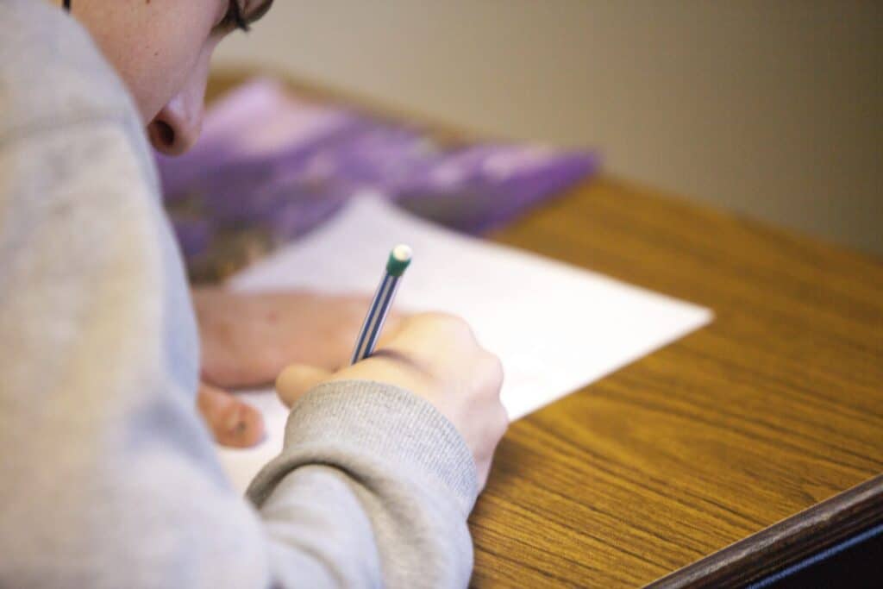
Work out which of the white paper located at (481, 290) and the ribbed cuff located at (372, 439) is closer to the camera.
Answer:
ribbed cuff
